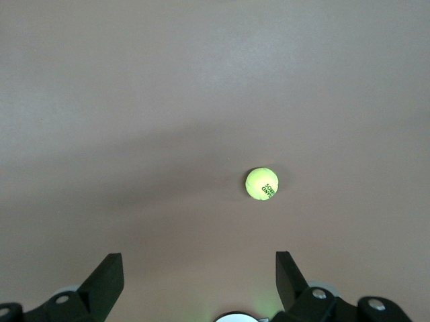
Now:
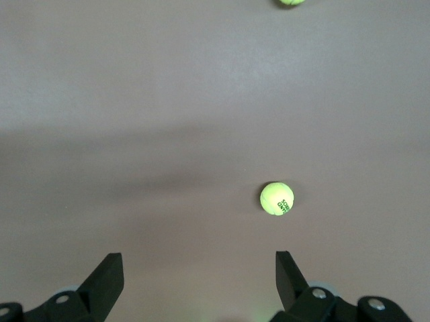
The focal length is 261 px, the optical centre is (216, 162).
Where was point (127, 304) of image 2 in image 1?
[129, 300]
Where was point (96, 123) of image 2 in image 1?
[78, 127]
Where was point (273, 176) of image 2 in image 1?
[257, 162]
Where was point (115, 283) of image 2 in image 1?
on the gripper
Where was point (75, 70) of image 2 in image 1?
[52, 77]
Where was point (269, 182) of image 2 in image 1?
[253, 168]
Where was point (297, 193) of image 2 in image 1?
[281, 177]
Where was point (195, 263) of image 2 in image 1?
[190, 255]
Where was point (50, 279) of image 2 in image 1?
[51, 282]
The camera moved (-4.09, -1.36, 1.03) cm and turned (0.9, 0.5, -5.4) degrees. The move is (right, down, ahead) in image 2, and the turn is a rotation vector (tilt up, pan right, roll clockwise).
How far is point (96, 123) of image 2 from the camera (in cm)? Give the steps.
In image 1: (78, 127)
Lens distortion: small
Corrected for the turn = (78, 127) rotated by (-0.9, -0.5, 5.4) degrees = (79, 118)
Disparity in x = 79 - 96 = -17 px
Pixels from centre = 79 - 216 = -137 px
Depth = (focal length × move right - pixels from centre × move ahead) / disparity = (261 × (-4.09) - (-137) × 1.03) / (-17) = (-1067.49 - (-141.11)) / (-17) = -926.38 / (-17) = 54.5 cm
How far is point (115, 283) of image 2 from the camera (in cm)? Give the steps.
In image 1: it moves with the camera, so can't triangulate
Depth ≈ 13.8 cm
